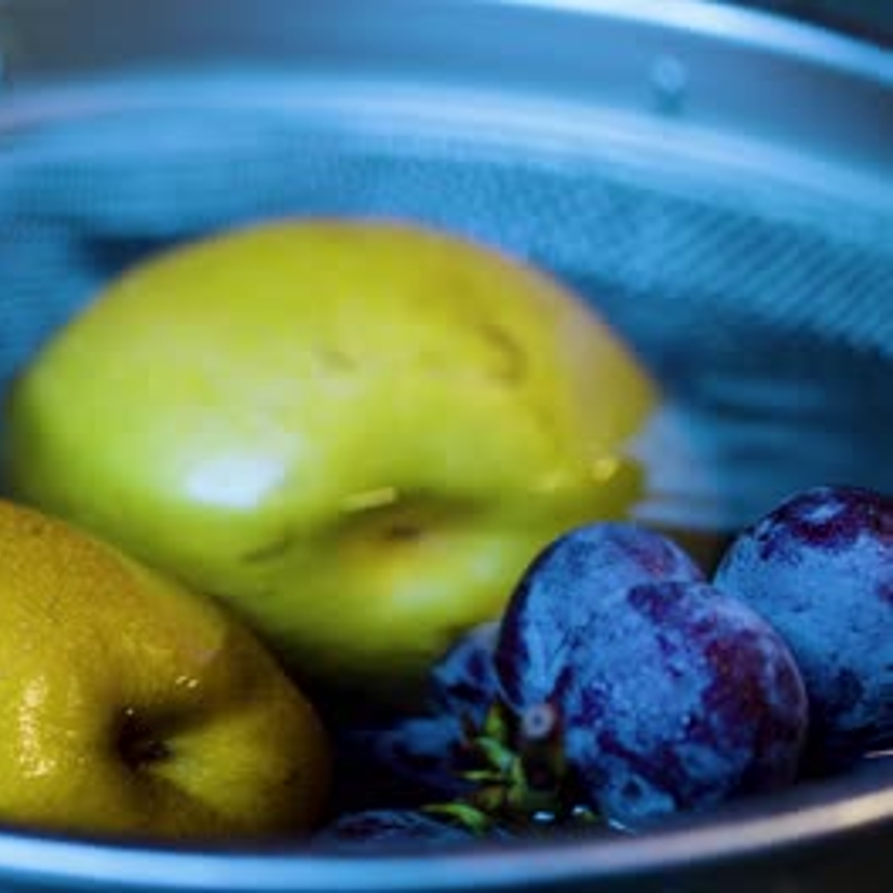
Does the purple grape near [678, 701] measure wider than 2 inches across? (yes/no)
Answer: No
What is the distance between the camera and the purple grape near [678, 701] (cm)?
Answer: 27.8 centimetres
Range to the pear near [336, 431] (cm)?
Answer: 35.3 centimetres
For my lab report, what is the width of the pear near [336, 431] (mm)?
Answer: 70 millimetres
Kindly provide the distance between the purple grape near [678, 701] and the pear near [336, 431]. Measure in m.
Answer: 0.082 metres
